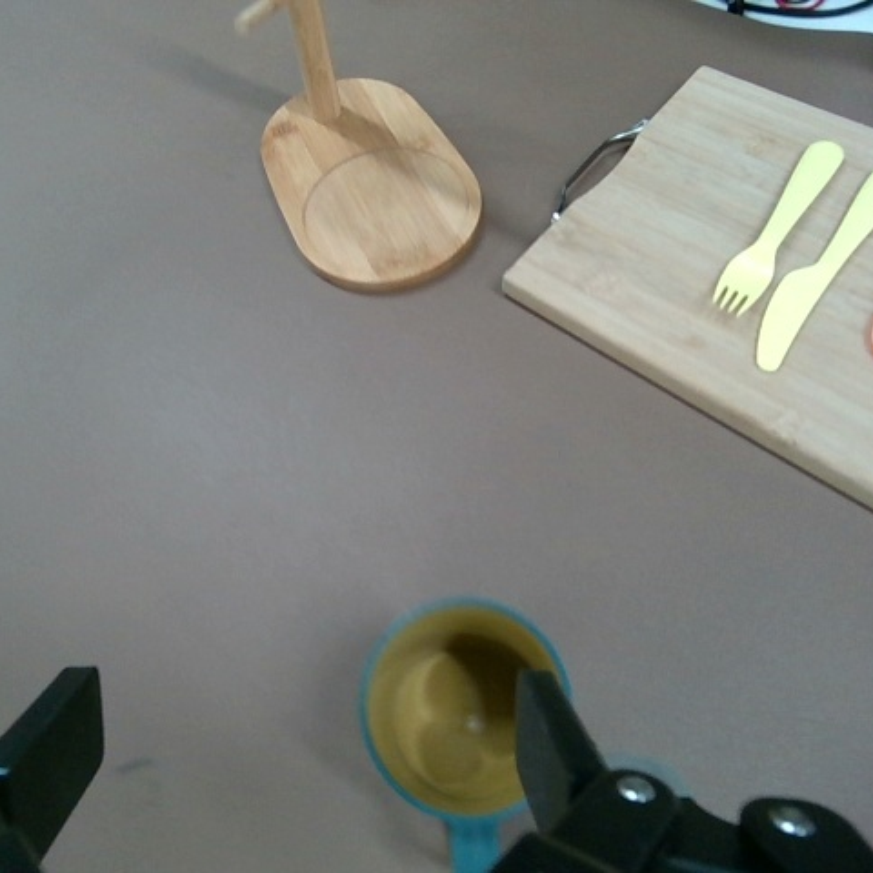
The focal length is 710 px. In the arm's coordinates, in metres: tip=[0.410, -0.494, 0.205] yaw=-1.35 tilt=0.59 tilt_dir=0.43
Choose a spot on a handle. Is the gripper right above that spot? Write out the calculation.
Handle: at (475, 841)
Spot straight below the gripper: (376, 751)
Offset right in the picture ≈ 0.036 m
Offset up in the picture ≈ -0.032 m
Picture right, in the arm's axes = (cos(yaw), sin(yaw)) = (cos(-1.35), sin(-1.35)) = (0.219, -0.976)
Picture up, in the arm's axes = (-sin(yaw), cos(yaw)) = (0.976, 0.219)
Move = offset right * picture right + offset up * picture up = 0.036 * (0.219, -0.976) + (-0.032) * (0.976, 0.219) = (-0.023, -0.042) m
Goal = tip + move = (0.410, -0.494) + (-0.023, -0.042) = (0.387, -0.536) m
Length of the move = sqrt((-0.023)^2 + (-0.042)^2) = 0.048 m
Lined up (within 0.02 m)? 0.048 >= 0.02, so no
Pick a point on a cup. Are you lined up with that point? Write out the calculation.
Cup: at (439, 695)
Spot straight below the gripper: (376, 751)
Offset right in the picture ≈ 0.025 m
Offset up in the picture ≈ 0.023 m
Picture right, in the arm's axes = (cos(yaw), sin(yaw)) = (cos(-1.35), sin(-1.35)) = (0.219, -0.976)
Picture up, in the arm's axes = (-sin(yaw), cos(yaw)) = (0.976, 0.219)
Move = offset right * picture right + offset up * picture up = 0.025 * (0.219, -0.976) + 0.023 * (0.976, 0.219) = (0.028, -0.019) m
Goal = tip + move = (0.410, -0.494) + (0.028, -0.019) = (0.438, -0.513) m
Length of the move = sqrt(0.028^2 + (-0.019)^2) = 0.034 m
Lined up (within 0.02 m)? 0.034 >= 0.02, so no
